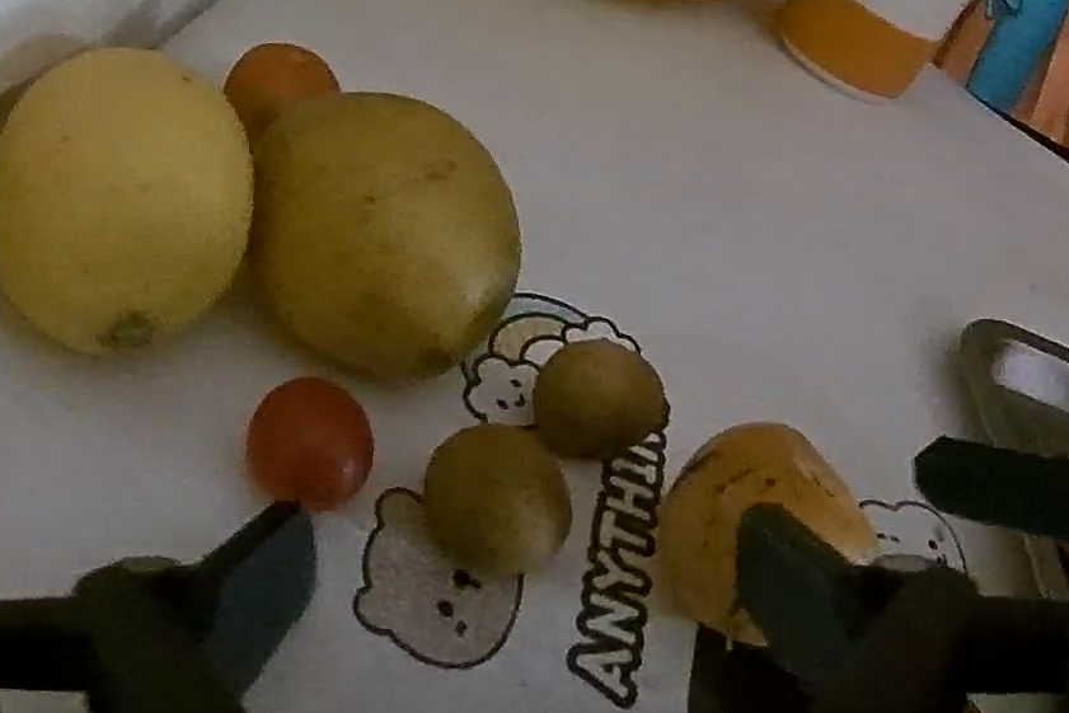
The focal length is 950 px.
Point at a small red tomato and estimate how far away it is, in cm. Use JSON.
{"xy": [310, 440], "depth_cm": 16.8}
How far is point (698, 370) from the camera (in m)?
0.252
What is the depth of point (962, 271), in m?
0.363
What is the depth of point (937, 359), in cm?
30.6
